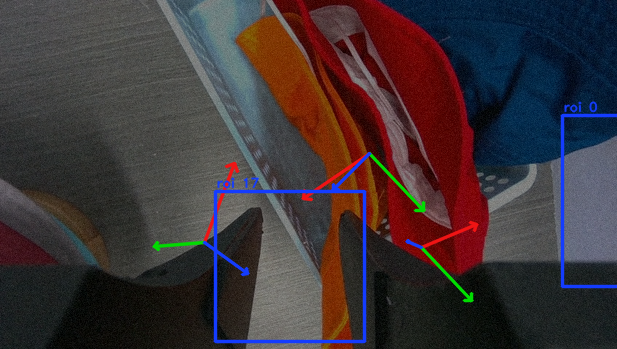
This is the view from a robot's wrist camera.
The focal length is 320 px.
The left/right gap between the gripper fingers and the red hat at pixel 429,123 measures 0.081 m to the right.
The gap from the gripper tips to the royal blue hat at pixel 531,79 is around 0.192 m.
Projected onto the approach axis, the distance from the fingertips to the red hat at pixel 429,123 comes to 0.068 m.
